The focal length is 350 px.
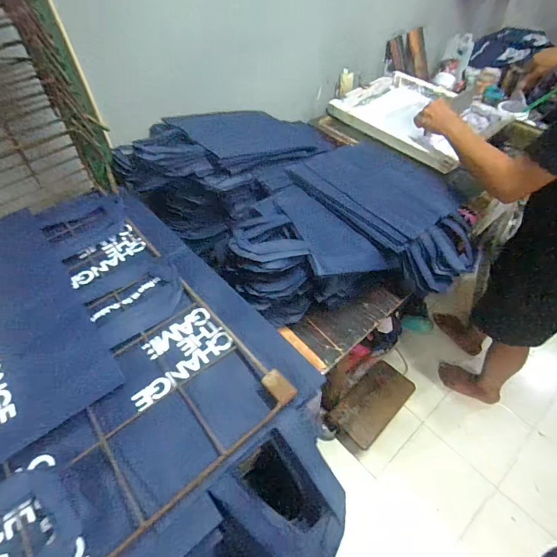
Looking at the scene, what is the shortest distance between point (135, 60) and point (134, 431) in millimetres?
1090

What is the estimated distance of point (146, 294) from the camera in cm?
56.3

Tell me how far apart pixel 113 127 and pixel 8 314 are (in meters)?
0.737

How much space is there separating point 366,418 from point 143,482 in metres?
1.117

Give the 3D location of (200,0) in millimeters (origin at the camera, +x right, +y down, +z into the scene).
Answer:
(-244, -871, 1111)

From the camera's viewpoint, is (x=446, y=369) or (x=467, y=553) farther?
(x=446, y=369)

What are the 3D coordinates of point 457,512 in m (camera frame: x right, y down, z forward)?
(0.609, 0.796, 1.208)

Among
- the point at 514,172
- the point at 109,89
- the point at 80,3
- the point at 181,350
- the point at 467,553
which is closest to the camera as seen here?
the point at 181,350

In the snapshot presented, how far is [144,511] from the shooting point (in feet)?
1.221

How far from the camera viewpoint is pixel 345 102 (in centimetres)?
115.7

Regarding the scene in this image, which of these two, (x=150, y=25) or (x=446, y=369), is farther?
(x=446, y=369)

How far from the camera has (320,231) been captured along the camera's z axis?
0.820 m

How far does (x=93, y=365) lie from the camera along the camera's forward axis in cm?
48.0

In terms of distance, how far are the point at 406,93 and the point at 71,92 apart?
1.033 meters

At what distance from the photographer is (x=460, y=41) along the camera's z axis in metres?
1.498

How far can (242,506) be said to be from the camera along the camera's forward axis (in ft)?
1.322

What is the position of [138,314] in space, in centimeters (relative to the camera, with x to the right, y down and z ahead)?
(-21.3, 5.4, 53.8)

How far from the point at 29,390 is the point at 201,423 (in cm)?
23.4

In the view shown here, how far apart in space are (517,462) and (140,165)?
162.3 centimetres

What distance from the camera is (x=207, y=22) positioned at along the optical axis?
3.748 feet

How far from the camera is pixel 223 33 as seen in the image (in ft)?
3.846

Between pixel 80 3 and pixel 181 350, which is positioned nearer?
pixel 181 350

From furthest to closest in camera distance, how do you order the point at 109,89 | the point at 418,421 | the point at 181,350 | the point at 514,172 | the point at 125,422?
the point at 418,421, the point at 109,89, the point at 514,172, the point at 181,350, the point at 125,422
